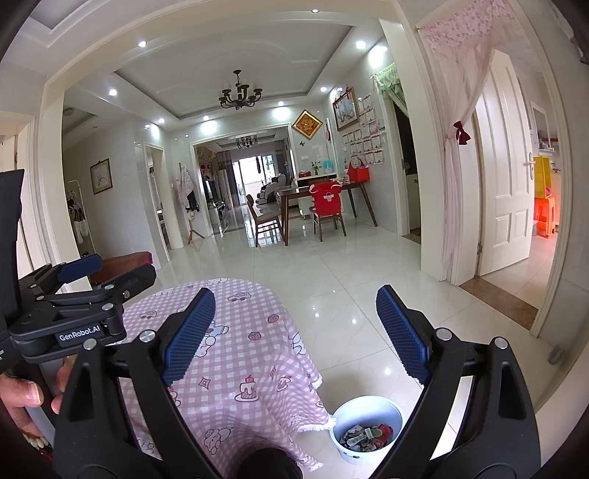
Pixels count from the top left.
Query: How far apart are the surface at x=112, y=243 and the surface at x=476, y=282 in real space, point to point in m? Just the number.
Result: 4.49
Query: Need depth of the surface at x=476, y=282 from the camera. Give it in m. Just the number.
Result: 1.43
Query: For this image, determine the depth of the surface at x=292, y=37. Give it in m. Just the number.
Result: 2.02
